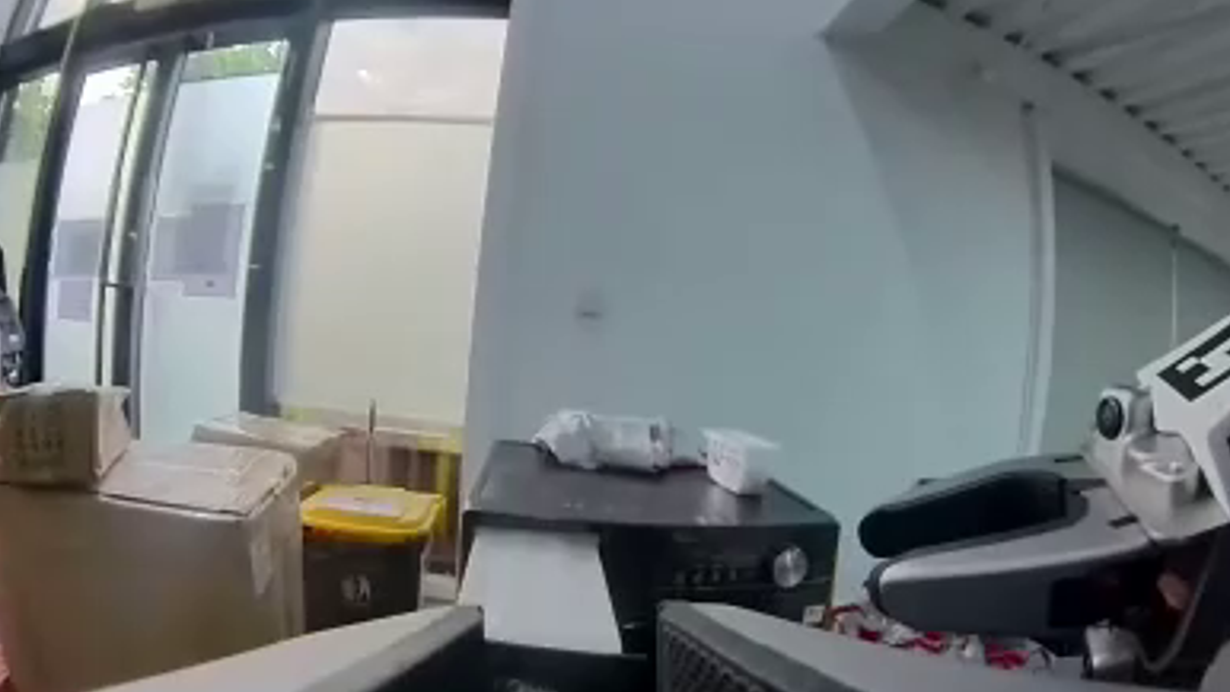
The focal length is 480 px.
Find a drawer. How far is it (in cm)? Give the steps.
Location: (540, 591)
Endpoints: (463, 587), (610, 595)
Size in the image = √((610 − 463)² + (595 − 587)²) = 147 px
Actual size ≈ 16.9 cm
Depth = focal length × actual size ÷ size in the image = 480 × 16.9 ÷ 147 = 55.2 cm
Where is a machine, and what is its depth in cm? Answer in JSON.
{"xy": [667, 556], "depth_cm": 66.7}
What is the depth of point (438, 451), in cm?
200.4
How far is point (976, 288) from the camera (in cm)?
163.8
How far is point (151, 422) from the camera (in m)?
1.839
